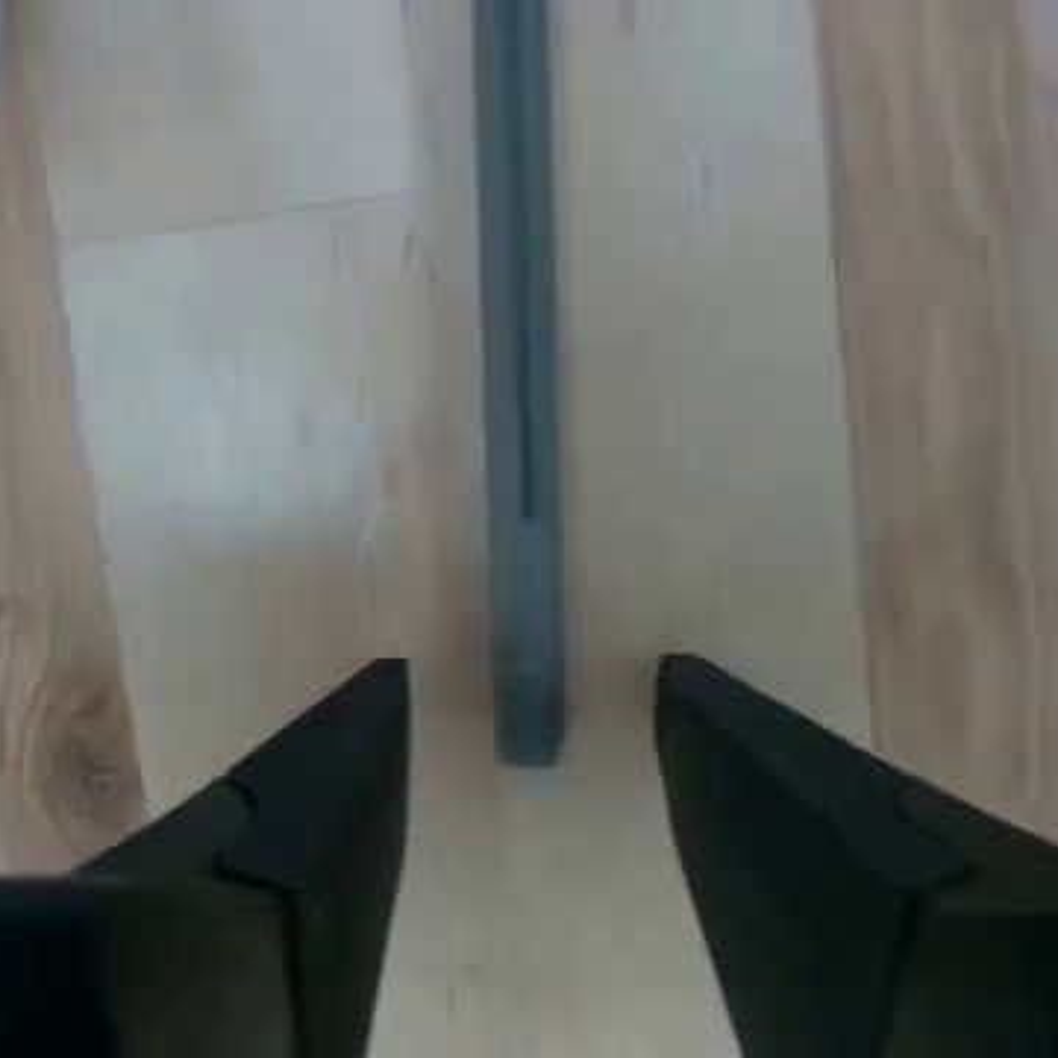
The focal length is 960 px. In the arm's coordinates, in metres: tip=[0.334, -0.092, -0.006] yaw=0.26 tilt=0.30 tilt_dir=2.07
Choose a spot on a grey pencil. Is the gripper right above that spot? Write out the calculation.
Grey pencil: pixel (512, 354)
Spot straight below the gripper: (541, 703)
Error right in the image ≈ -0.004 m
Error up in the image ≈ 0.039 m
Image right, in the arm's axes = (cos(yaw), sin(yaw)) = (cos(0.26), sin(0.26)) = (0.966, 0.257)
Image up, in the arm's axes = (-sin(yaw), cos(yaw)) = (-0.257, 0.966)
Move = error right · image right + error up · image up = -0.004 · (0.966, 0.257) + 0.039 · (-0.257, 0.966) = (-0.014, 0.037) m
New position = tip + move = (0.334, -0.092) + (-0.014, 0.037) = (0.320, -0.055) m
Distance to move = √((-0.014)² + 0.037²) = 0.040 m
Lined up (within 0.02 m)? 0.040 ≥ 0.02, so no
